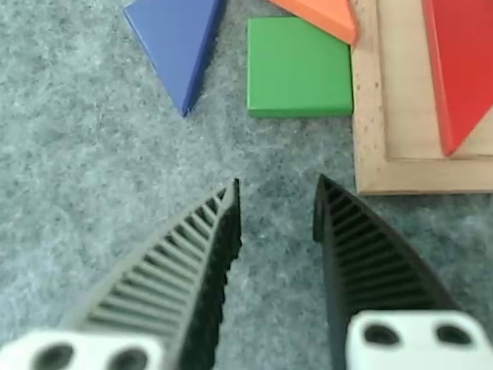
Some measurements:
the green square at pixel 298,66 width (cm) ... 3.4
